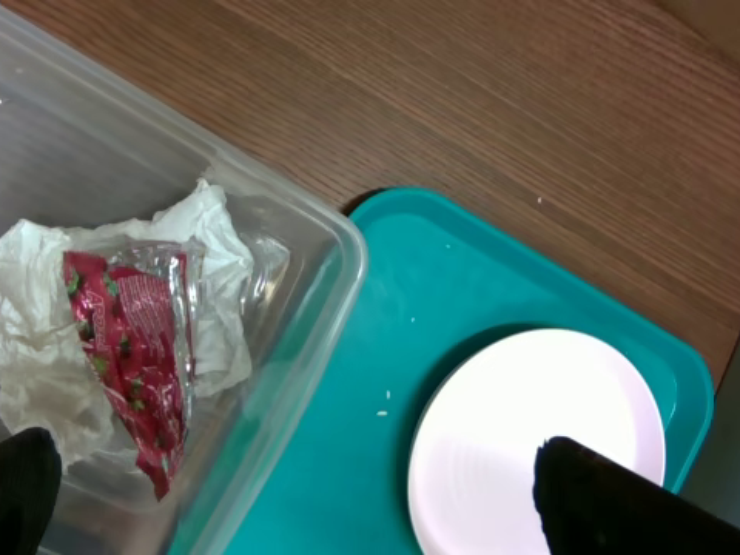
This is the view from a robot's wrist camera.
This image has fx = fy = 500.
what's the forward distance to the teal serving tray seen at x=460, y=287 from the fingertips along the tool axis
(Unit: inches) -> 8.8 in.
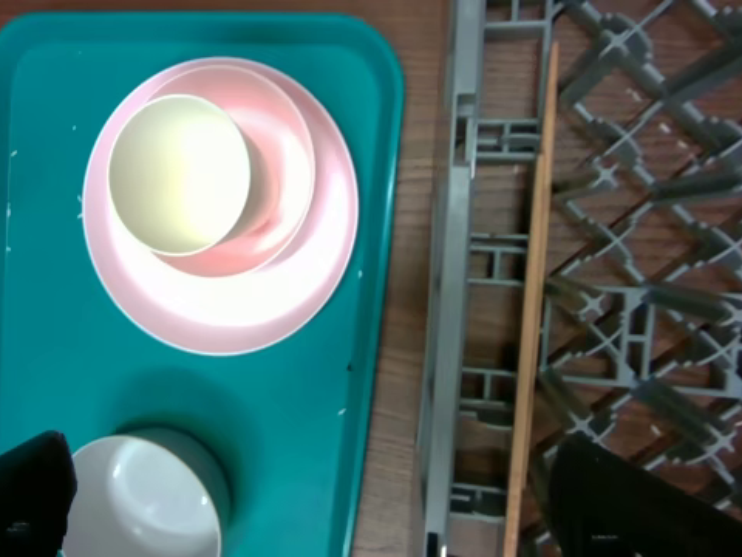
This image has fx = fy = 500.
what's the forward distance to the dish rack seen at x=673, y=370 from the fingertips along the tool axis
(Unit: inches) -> 6.1 in.
